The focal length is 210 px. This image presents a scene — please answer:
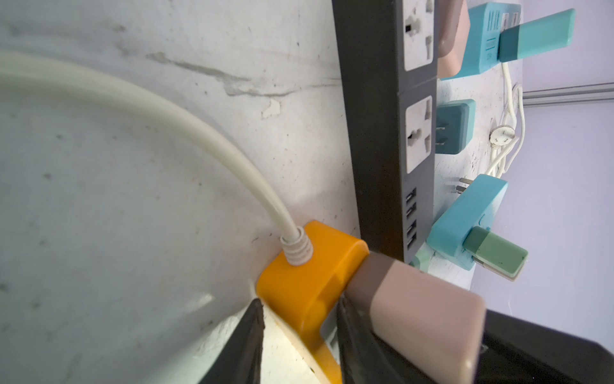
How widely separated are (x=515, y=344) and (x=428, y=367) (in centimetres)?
4.5

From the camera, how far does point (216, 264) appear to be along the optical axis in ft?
0.29

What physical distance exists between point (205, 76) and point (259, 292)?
8.6cm

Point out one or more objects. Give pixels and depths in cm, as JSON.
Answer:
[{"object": "orange socket", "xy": [309, 276], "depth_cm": 9.3}]

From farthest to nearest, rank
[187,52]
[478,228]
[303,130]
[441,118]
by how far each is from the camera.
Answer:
[478,228]
[441,118]
[303,130]
[187,52]

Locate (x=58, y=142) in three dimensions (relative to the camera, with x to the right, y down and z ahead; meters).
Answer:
(-0.062, -0.011, 0.055)

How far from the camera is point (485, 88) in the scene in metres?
0.33

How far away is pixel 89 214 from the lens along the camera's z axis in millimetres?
61

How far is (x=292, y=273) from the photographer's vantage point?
9.6 centimetres

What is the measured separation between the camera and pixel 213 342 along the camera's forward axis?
0.09 metres

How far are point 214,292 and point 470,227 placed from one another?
26.6cm

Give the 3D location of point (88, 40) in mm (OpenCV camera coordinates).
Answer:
(-55, -36, 55)

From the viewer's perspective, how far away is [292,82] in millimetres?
98

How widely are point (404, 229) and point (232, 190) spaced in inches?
4.00

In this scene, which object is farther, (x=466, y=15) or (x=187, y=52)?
(x=466, y=15)

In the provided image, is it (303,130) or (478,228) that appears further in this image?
(478,228)

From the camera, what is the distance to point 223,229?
87 millimetres

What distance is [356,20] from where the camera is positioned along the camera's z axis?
3.93 inches
